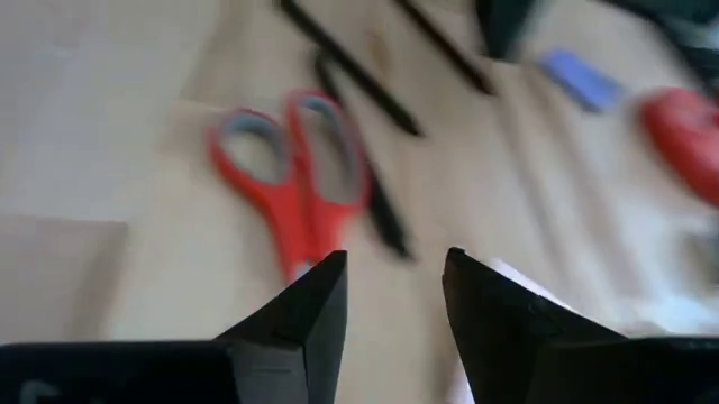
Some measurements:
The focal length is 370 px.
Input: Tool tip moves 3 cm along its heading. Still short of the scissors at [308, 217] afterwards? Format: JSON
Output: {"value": true}
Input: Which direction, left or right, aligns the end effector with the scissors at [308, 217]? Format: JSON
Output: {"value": "left"}
